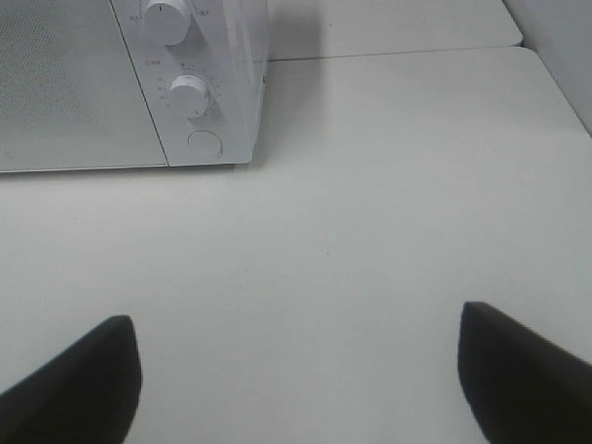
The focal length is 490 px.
[request] Rotating the image by a full turn, which half holds the microwave at [91, 83], left or right?
A) left
B) right
[reply] A
[request] Is nudging the round button at [166, 17] to the left in the camera frame the way to close the gap between it and the gripper?
A) yes
B) no
[reply] B
